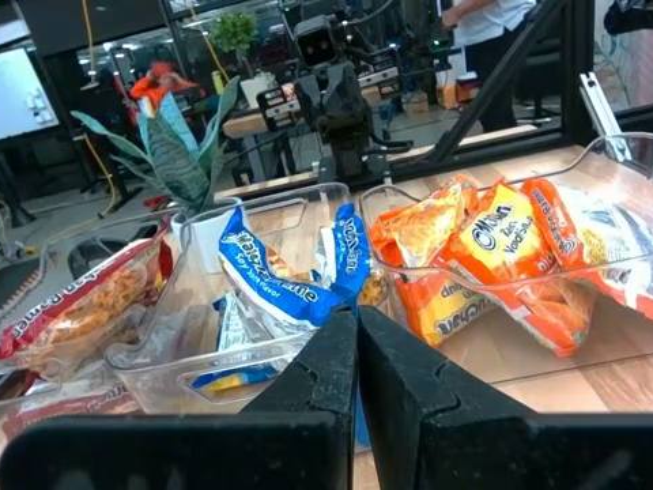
[INFO] depth to the spot at (612, 391): 30.0 centimeters
[INFO] the spot at (555, 146) or the spot at (610, 67) in front: the spot at (555, 146)
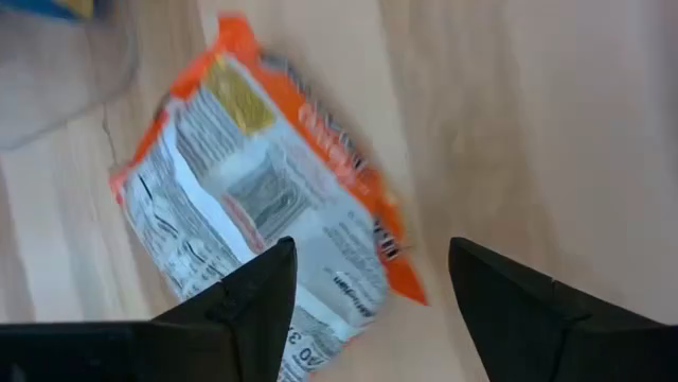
[INFO] depth to the spot at (268, 287): 7.6 centimeters
[INFO] the spot at (471, 285) or the spot at (620, 85) in front: the spot at (471, 285)
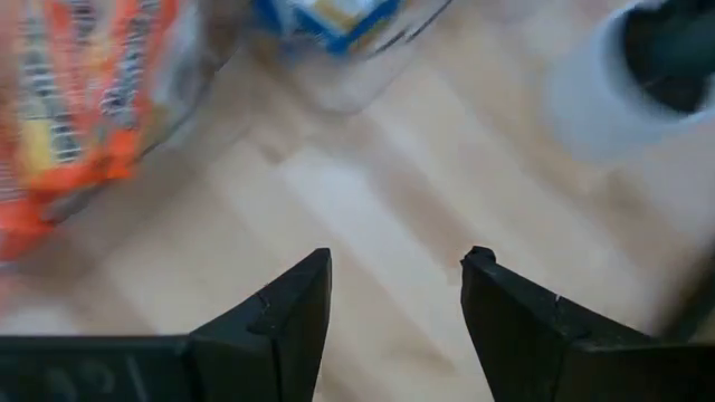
[INFO] depth to the spot at (470, 314): 9.2 centimeters
[INFO] the spot at (520, 297) or the spot at (393, 286) in front: the spot at (520, 297)
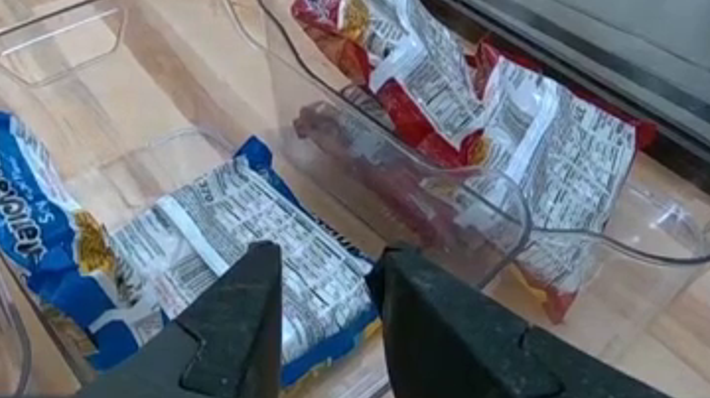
[INFO] depth to the spot at (497, 213): 30.0 centimeters
[INFO] the spot at (30, 367) or the spot at (103, 219) in front: the spot at (30, 367)
